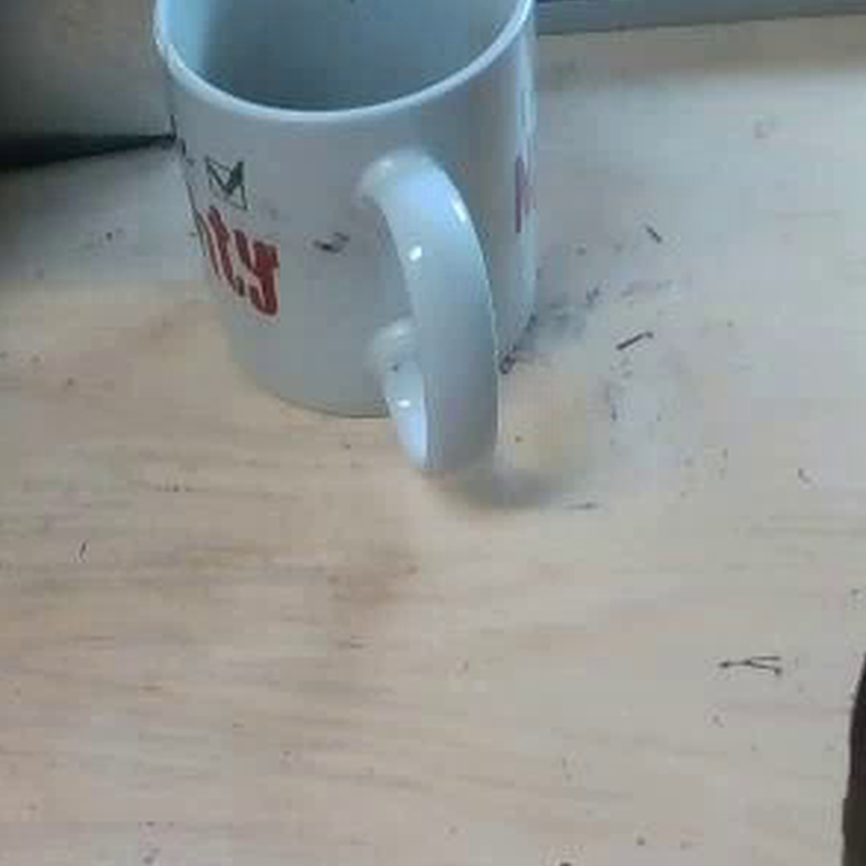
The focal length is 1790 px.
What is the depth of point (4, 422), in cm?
46.0
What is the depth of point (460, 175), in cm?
38.9
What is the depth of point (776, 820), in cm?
36.2
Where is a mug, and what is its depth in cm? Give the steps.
Position in the image: (307, 251)
Edge pixels: (184, 179), (534, 179)
Size in pixels = 534 - 184 = 350 px
Actual size: about 8.1 cm
Distance from the camera = focal length * actual size / size in pixels = 1790 * 8.1 / 350 = 41.4 cm
